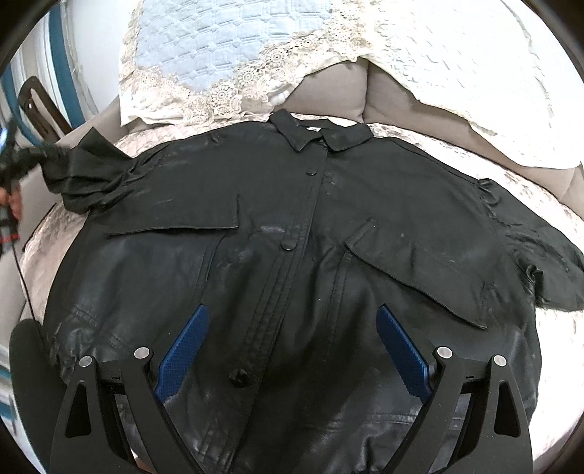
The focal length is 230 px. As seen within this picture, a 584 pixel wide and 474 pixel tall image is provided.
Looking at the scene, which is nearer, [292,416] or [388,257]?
[292,416]

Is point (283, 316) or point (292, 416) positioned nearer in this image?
point (292, 416)

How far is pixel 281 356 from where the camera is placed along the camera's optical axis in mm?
145

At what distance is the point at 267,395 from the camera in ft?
0.421

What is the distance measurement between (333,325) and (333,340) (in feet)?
0.039

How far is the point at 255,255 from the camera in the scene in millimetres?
199

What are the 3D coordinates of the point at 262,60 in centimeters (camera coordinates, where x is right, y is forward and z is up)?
(-5.7, 34.6, 38.0)

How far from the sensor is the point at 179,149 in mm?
336

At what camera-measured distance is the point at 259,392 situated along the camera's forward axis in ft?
0.426

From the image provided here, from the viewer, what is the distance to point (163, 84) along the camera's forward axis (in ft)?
1.341

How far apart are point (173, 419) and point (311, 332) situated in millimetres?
126

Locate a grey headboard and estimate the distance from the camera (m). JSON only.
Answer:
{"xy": [329, 98], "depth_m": 0.409}

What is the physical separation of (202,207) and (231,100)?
0.325 meters

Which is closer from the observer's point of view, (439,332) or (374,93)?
(439,332)

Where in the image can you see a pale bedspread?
(526, 190)

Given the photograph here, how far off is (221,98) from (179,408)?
0.537 m

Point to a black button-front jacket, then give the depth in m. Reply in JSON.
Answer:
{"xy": [292, 255], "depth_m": 0.205}

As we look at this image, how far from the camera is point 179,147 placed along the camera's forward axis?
33.9 centimetres

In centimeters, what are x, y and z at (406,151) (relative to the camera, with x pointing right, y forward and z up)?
(19.6, 31.6, 15.4)

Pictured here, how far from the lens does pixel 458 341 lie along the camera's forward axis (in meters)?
0.121
